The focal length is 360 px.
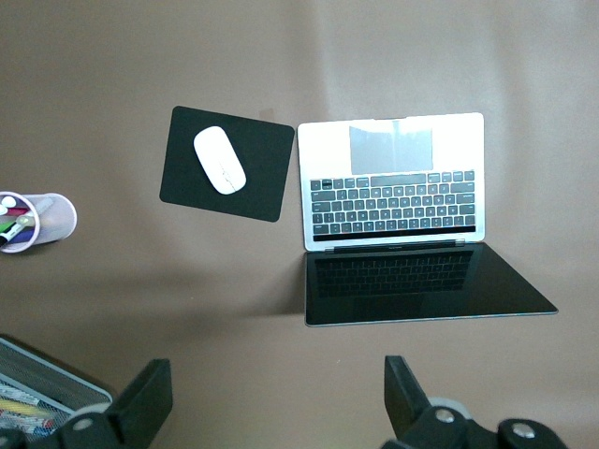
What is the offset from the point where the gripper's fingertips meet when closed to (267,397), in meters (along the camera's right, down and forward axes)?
(-0.053, 0.240, 0.483)

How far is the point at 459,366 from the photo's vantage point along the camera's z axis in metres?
0.63

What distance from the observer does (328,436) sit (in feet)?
2.14

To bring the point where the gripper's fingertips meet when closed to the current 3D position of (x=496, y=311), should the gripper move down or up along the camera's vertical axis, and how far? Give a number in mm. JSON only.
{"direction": "down", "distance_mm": 35}

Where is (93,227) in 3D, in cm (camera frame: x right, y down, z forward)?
(-36.2, -0.1, 62.3)

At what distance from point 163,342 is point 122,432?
1.905ft

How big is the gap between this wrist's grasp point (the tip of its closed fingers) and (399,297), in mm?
336

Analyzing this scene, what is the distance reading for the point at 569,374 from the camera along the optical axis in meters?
0.63

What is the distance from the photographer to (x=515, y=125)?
0.59 meters

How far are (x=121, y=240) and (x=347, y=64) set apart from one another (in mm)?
484

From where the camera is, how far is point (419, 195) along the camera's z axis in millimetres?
601

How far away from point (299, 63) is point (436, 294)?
0.41 meters

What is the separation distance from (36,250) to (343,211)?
53.7 centimetres

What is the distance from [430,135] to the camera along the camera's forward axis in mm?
590

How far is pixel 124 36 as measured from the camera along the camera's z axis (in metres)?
0.59

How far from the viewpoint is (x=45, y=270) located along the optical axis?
0.63 meters

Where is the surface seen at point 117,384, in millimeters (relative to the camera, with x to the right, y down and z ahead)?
(-335, 284, 652)

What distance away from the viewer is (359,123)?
0.59m

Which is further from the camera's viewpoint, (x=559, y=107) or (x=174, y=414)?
(x=174, y=414)

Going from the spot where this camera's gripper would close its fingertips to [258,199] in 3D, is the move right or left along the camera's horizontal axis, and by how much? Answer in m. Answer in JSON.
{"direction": "left", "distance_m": 0.063}

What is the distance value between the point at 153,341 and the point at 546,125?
2.500 ft

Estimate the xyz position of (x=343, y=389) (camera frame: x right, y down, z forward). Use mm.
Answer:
(72, 287, 643)

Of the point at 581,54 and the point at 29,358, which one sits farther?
the point at 29,358

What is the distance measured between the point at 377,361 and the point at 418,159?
1.165 feet
